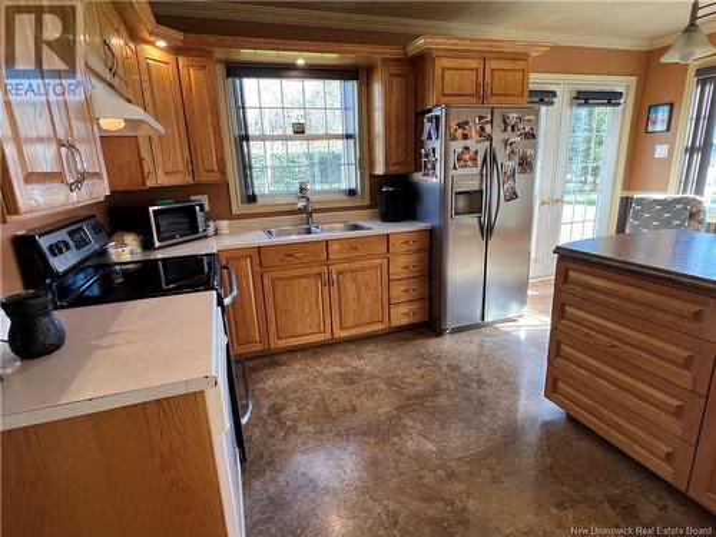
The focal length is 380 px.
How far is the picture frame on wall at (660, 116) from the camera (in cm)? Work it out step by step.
Opposite edges: (658, 103), (658, 133)
True size ≈ 31.3 cm
Apparent size = 133 - 103 = 30 px
Depth = focal length × true size / apparent size = 380 × 31.3 / 30 = 396.5 cm
